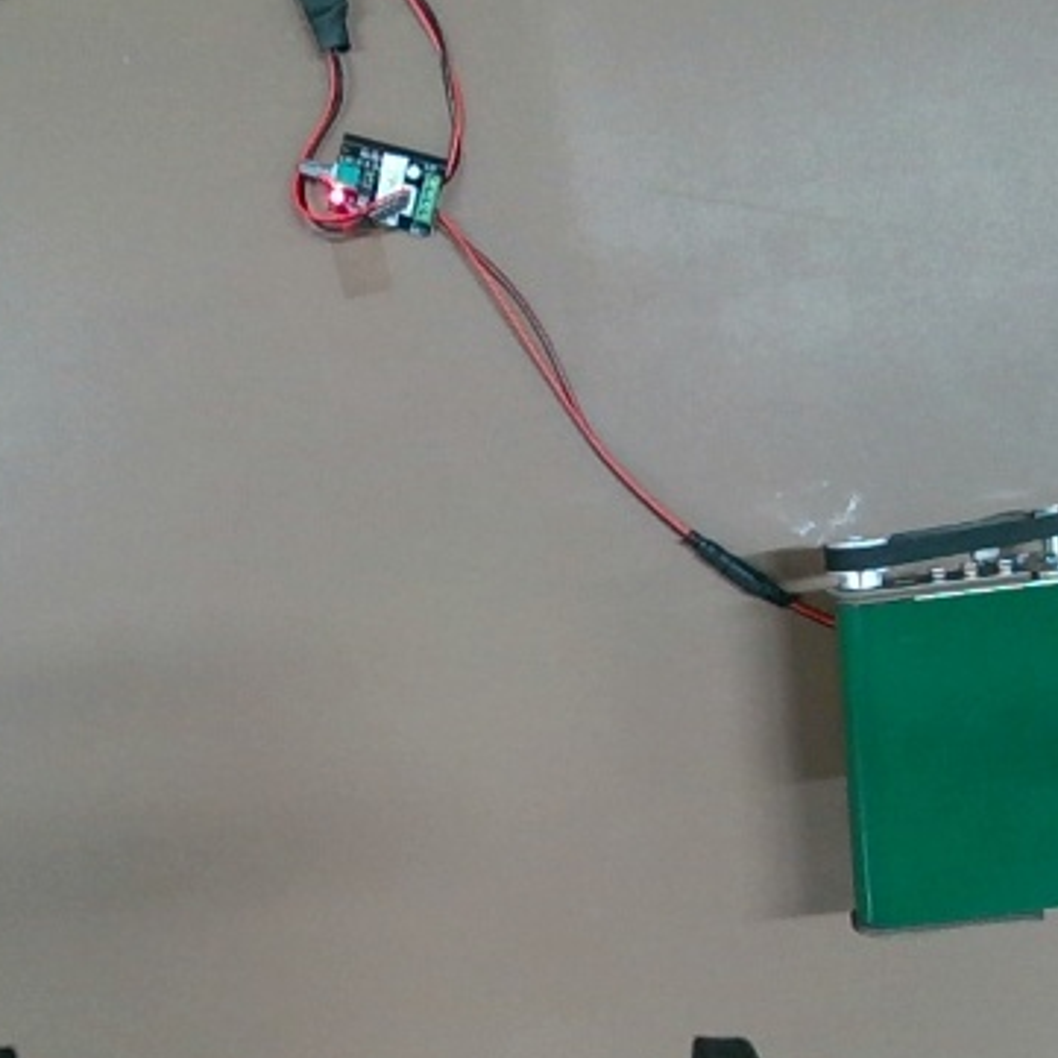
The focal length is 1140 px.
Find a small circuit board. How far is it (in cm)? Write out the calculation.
Pixel: (397, 180)
Endpoints: (333, 172), (438, 198)
Apparent size = √((438 − 333)² + (198 − 172)²) = 108 px
Actual size ≈ 4.9 cm
Depth = focal length × actual size / apparent size = 1140 × 4.9 / 108 = 51.7 cm
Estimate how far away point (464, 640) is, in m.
0.562
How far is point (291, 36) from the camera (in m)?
0.516
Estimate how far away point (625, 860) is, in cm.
57.9
